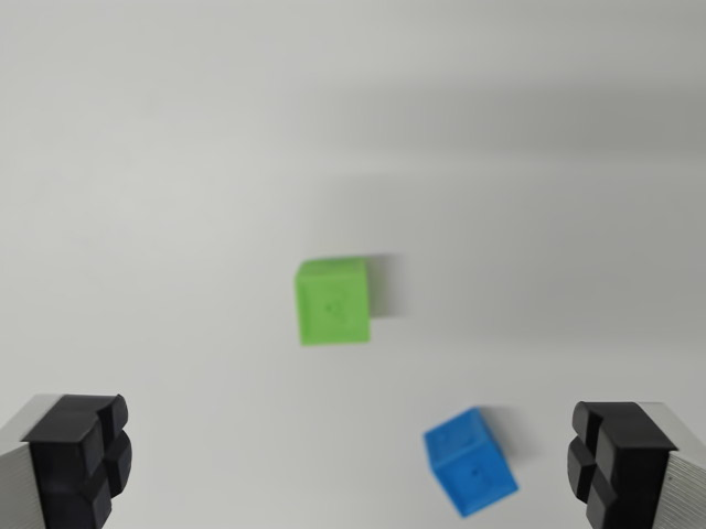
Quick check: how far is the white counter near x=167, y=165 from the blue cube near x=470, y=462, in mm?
338 mm
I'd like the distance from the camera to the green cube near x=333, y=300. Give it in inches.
16.6 in
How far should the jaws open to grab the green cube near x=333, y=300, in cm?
5.5 cm
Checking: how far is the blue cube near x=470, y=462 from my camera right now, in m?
0.447 m
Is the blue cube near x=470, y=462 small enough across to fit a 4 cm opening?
No
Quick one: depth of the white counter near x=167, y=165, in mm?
446 mm
